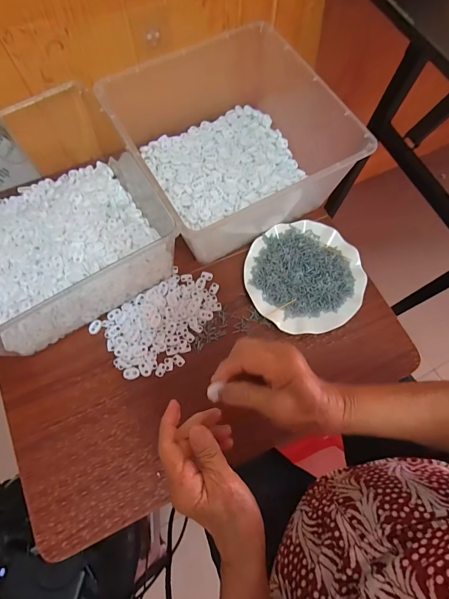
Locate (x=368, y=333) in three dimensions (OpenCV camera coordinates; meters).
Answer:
(0.224, 0.053, 0.510)

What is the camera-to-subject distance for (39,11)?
1.307 ft

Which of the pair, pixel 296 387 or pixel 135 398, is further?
pixel 135 398

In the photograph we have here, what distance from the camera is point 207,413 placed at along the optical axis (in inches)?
12.93

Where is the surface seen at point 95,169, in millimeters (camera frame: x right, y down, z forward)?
(-223, -225, 567)

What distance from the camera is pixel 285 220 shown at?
1.813ft

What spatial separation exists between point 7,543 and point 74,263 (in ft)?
1.761

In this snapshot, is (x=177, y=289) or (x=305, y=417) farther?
(x=177, y=289)

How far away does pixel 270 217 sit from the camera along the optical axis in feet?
1.742

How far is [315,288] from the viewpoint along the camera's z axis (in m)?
0.501

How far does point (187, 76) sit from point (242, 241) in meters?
0.299

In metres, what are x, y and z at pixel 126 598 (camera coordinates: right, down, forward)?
(-0.172, 0.529, 0.579)

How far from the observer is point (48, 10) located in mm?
401

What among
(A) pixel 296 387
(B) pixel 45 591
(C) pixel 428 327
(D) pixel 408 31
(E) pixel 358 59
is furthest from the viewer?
(C) pixel 428 327

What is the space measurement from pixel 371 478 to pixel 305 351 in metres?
0.187

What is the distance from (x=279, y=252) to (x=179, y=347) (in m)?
0.216

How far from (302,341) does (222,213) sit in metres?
0.240

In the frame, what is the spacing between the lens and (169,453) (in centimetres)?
28.7

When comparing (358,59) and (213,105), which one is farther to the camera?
(358,59)

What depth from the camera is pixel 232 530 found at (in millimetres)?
270

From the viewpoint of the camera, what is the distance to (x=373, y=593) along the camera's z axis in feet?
0.809

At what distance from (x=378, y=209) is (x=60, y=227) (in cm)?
85.9

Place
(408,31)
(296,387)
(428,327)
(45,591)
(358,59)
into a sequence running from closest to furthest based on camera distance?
1. (296,387)
2. (408,31)
3. (45,591)
4. (358,59)
5. (428,327)
